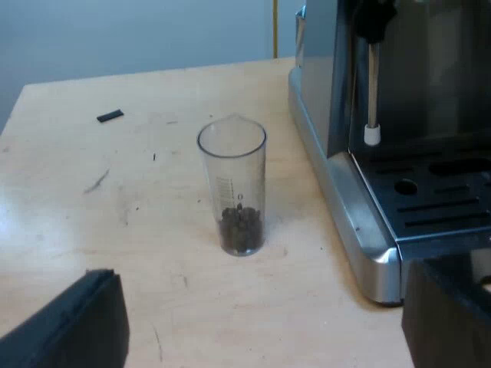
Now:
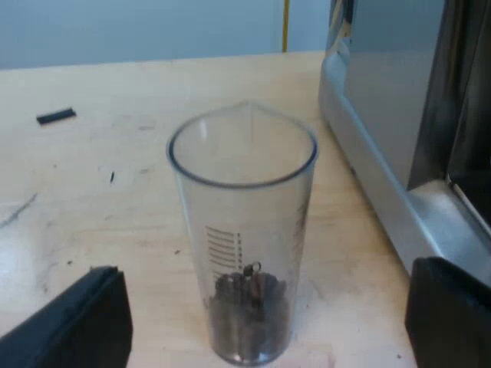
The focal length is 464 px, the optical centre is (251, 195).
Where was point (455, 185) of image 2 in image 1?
[351, 154]
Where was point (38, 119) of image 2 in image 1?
[98, 118]
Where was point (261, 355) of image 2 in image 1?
[248, 250]
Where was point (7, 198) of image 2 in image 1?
[90, 173]
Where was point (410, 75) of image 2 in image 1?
[325, 95]
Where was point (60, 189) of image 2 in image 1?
[123, 166]
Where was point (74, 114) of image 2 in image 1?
[122, 114]
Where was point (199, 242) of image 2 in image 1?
[213, 188]
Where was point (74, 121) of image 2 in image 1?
[122, 119]
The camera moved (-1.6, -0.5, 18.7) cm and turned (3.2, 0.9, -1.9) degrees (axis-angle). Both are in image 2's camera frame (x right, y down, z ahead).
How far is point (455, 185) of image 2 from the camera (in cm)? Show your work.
Same point in image 1: (351, 154)
Lens distortion: small
Without the rotation = (351, 154) rotated by (-3.2, -0.9, 1.9) degrees = (344, 183)
Shift in x = 344 - 455 = -111 px
Pixels from centre = 344 - 251 = 93 px
Depth = (focal length · move right - pixels from centre · move ahead) / shift = (464 · (-1.6) - 93 · 18.7) / (-111) = (-742.4 - 1739.1) / (-111) = -2481.5 / (-111) = 22.4 cm
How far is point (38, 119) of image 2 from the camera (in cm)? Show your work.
Same point in image 1: (98, 118)
Lens distortion: small
Without the rotation = (98, 118) rotated by (-3.2, -0.9, 1.9) degrees = (93, 139)
Shift in x = 93 - 38 = 55 px
Pixels from centre = 93 - 251 = -158 px
Depth = (focal length · move right - pixels from centre · move ahead) / shift = (464 · (-1.6) - (-158) · 18.7) / 55 = (-742.4 - (-2954.6)) / 55 = 2212.2 / 55 = 40.2 cm
